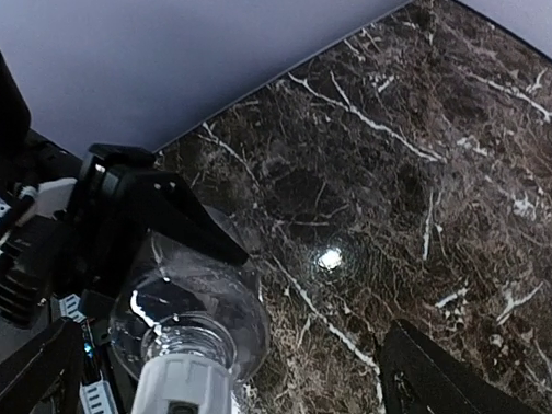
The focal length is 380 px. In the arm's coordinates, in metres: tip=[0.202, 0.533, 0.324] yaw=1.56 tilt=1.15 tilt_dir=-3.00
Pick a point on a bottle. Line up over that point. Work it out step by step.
Bottle: pixel (190, 318)
Where the gripper would land: (331, 385)
Error right in the picture ≈ -0.029 m
Error up in the picture ≈ 0.018 m
Picture right, in the arm's axes = (cos(yaw), sin(yaw)) = (cos(1.56), sin(1.56)) = (0.011, 1.000)
Picture up, in the arm's axes = (-sin(yaw), cos(yaw)) = (-1.000, 0.011)
Move = error right × picture right + error up × picture up = -0.029 × (0.011, 1.000) + 0.018 × (-1.000, 0.011) = (-0.018, -0.029) m
Target = tip + move = (0.202, 0.533) + (-0.018, -0.029) = (0.184, 0.504) m
Distance to move = √((-0.018)² + (-0.029)²) = 0.034 m
Lined up before the move (within 0.02 m)? 0.034 ≥ 0.02, so no
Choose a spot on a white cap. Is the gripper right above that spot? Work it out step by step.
White cap: pixel (180, 383)
Where the gripper would land: (331, 385)
Error right in the picture ≈ -0.019 m
Error up in the picture ≈ -0.010 m
Picture right, in the arm's axes = (cos(yaw), sin(yaw)) = (cos(1.56), sin(1.56)) = (0.011, 1.000)
Picture up, in the arm's axes = (-sin(yaw), cos(yaw)) = (-1.000, 0.011)
Move = error right × picture right + error up × picture up = -0.019 × (0.011, 1.000) + (-0.010) × (-1.000, 0.011) = (0.010, -0.019) m
Target = tip + move = (0.202, 0.533) + (0.010, -0.019) = (0.212, 0.514) m
Distance to move = √(0.010² + (-0.019)²) = 0.021 m
Lined up (within 0.02 m)? 0.021 ≥ 0.02, so no
